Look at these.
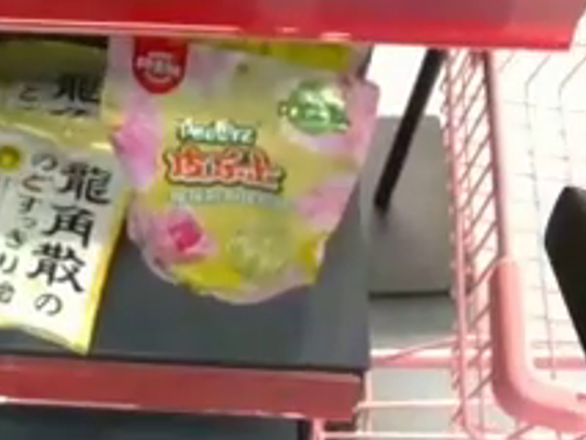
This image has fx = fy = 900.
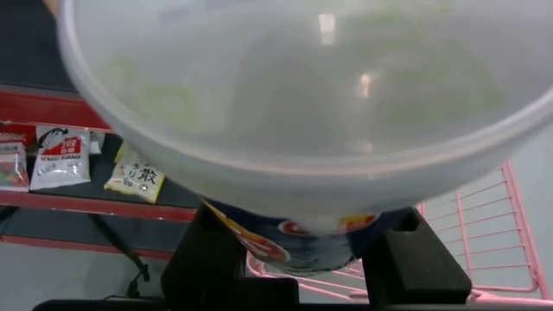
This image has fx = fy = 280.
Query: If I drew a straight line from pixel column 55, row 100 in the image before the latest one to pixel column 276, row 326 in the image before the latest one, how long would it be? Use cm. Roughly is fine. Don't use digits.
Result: twenty-six centimetres
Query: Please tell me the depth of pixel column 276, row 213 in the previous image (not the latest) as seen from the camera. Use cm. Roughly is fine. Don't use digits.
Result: sixty-one centimetres
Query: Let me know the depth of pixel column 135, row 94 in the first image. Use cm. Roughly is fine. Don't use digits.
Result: fifty-seven centimetres
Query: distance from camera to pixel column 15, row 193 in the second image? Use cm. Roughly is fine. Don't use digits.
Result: sixty-eight centimetres
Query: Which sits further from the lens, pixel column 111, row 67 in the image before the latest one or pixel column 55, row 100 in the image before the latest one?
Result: pixel column 55, row 100 in the image before the latest one
